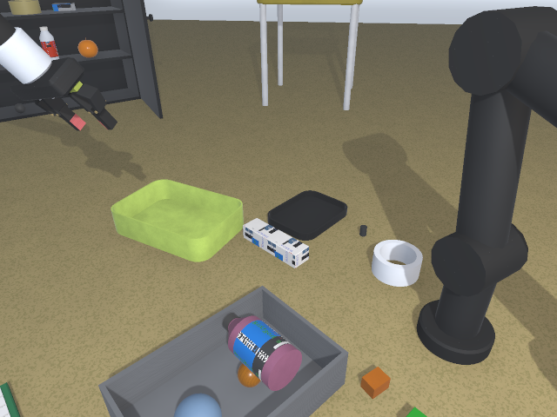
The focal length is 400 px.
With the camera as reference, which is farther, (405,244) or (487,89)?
(405,244)

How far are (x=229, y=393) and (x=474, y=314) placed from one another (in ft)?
1.339

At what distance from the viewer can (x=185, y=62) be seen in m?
2.737

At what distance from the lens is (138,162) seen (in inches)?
53.75

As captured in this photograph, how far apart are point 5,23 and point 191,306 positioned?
21.25 inches

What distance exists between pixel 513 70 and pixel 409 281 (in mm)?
487

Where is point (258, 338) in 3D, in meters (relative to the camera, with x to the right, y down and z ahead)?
(-0.029, 0.191, 0.589)

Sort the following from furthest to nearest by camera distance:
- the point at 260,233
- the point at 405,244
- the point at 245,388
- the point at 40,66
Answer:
the point at 260,233 → the point at 405,244 → the point at 245,388 → the point at 40,66

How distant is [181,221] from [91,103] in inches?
20.90

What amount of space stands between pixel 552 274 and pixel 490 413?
41.2 cm

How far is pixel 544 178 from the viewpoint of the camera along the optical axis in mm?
1244

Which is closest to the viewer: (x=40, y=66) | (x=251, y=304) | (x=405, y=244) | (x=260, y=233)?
(x=40, y=66)

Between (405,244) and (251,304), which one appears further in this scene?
(405,244)

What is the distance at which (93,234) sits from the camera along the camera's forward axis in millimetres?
1003

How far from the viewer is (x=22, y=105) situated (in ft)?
5.823

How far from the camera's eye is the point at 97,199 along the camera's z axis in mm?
1155

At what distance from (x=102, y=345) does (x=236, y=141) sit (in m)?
0.966

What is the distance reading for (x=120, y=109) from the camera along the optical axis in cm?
186.5

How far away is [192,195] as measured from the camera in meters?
1.095

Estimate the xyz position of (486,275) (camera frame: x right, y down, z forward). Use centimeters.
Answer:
(29.1, 9.5, 56.4)

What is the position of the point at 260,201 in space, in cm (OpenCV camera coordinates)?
(-5.0, -1.8, 113.5)

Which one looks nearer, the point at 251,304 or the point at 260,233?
the point at 251,304

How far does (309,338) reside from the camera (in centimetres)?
66.1
